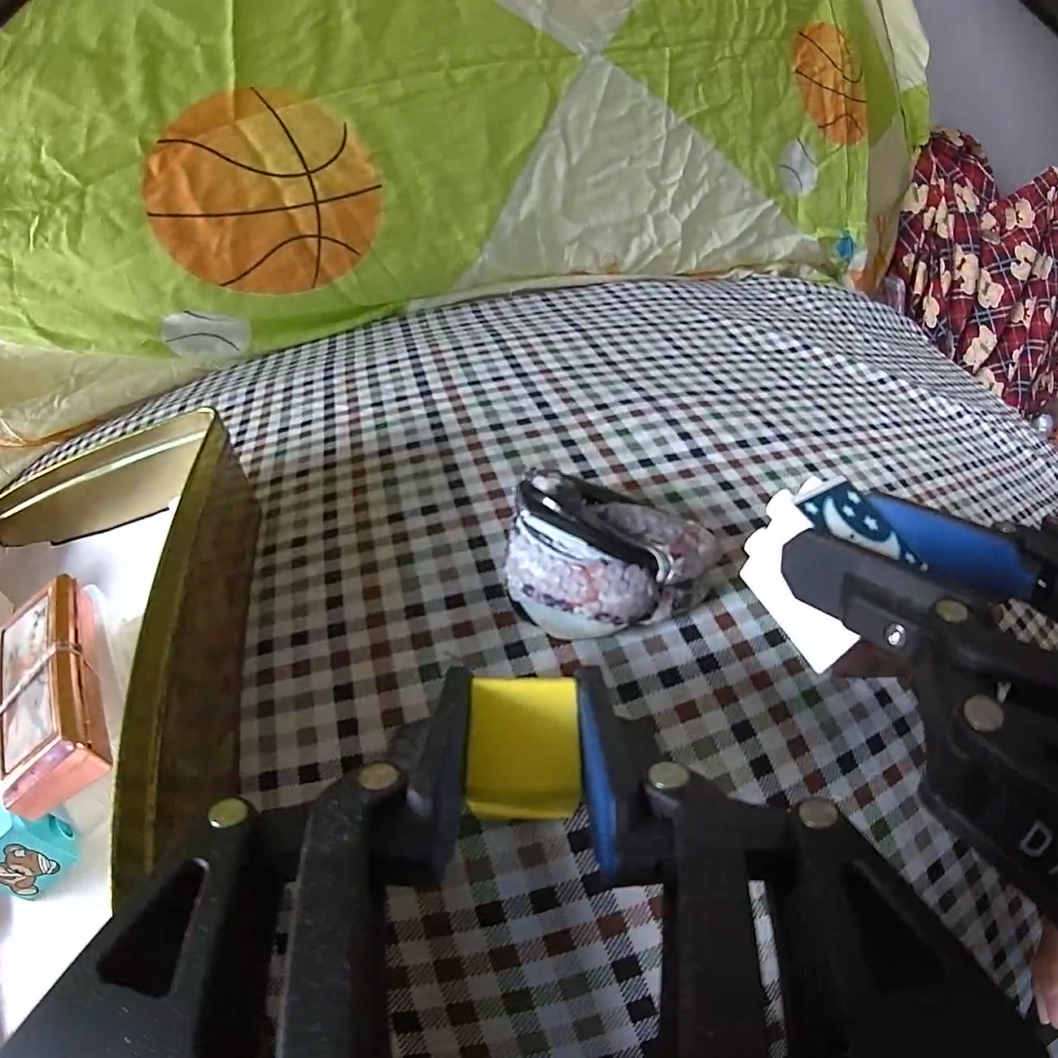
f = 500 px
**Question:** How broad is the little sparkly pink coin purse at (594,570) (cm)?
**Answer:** 6.4 cm

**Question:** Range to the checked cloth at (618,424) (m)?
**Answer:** 0.234 m

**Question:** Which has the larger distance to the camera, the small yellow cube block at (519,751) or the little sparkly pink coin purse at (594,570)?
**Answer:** the little sparkly pink coin purse

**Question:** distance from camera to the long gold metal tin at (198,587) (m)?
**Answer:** 0.128 m

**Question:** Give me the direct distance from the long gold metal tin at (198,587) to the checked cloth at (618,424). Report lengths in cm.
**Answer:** 19.4 cm

